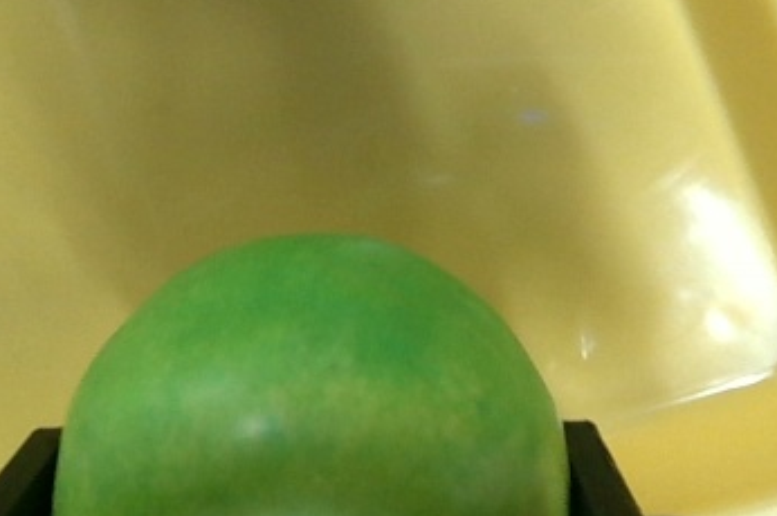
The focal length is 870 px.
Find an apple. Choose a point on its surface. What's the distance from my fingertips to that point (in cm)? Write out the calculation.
Where the fingertips would meet: at (316, 447), depth: about 16.4 cm
Apple: at (315, 465), depth: about 11.0 cm
Ahead = object depth - fingertip depth = 11.0 - 16.4 = -5.4 cm
Right of the fingertips: about 0.3 cm
Down from the fingertips: about -1.7 cm
Straight-line distance = sqrt(ahead^2 + right^2 + down^2) = sqrt((-5.4)^2 + 0.3^2 + (-1.7)^2) = 5.7 cm
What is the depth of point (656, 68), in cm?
18.1
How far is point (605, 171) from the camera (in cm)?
18.4
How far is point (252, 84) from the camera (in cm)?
20.2
